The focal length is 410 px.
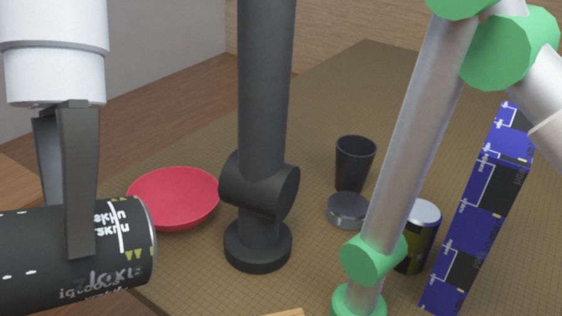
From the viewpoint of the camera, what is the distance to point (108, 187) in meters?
0.836

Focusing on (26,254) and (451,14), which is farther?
(451,14)

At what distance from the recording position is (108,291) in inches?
11.90

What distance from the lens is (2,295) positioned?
0.252m

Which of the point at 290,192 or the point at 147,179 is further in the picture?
the point at 147,179

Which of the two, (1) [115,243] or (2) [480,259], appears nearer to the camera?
(1) [115,243]

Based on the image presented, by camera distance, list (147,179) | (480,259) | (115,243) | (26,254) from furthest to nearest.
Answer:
(147,179)
(480,259)
(115,243)
(26,254)

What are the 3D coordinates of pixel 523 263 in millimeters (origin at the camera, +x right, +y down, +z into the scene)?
(436, 189, 732)

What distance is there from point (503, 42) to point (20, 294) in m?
0.392

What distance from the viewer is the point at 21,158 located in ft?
8.068

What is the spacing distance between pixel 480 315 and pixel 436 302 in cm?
8.3

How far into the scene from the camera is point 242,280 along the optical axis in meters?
0.663

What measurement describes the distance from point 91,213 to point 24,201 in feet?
4.805

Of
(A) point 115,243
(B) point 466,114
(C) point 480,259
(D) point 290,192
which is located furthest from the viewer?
(B) point 466,114

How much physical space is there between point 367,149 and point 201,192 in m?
0.353

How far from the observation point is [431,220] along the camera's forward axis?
62.9 centimetres

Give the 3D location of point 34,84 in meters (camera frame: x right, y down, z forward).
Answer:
(-0.161, -0.048, 0.266)

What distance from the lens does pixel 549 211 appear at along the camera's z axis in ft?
2.809

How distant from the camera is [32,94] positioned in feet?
0.875

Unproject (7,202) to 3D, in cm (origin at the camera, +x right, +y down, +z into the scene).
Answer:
(-99.3, 16.0, 147.5)

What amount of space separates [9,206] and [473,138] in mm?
1551

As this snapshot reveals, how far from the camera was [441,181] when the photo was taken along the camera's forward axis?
0.922 m

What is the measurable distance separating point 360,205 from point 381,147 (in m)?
0.293
